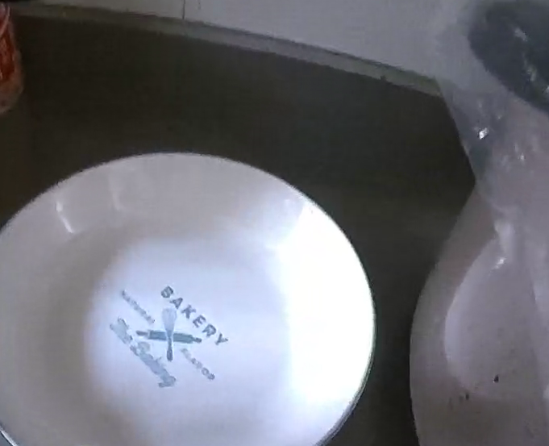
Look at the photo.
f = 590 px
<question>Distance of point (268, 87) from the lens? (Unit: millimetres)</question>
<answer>370 mm</answer>
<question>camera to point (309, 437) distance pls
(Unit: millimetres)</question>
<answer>227 mm</answer>
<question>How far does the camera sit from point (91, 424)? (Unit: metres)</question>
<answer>0.237 m</answer>
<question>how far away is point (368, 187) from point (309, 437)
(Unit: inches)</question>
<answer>6.3 in</answer>
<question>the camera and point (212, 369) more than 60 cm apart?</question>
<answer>no</answer>
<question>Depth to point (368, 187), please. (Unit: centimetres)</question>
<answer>34.3 cm</answer>
